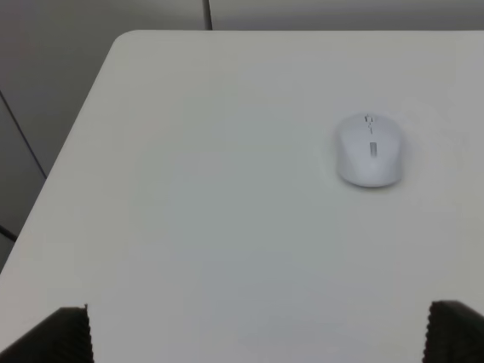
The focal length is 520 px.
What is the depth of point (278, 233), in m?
0.417
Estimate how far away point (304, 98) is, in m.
0.523
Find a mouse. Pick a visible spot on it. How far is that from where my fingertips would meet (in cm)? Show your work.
Where the fingertips would meet: pixel (256, 321), depth ≈ 12.4 cm
Mouse: pixel (369, 139), depth ≈ 45.8 cm
Ahead = object depth - fingertip depth = 45.8 - 12.4 = 33.4 cm
Right of the fingertips ≈ 10.9 cm
Down from the fingertips ≈ -8.0 cm
Distance = √(ahead² + right² + down²) = √(33.4² + 10.9² + (-8.0)²) = 36.0 cm
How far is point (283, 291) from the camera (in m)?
0.383
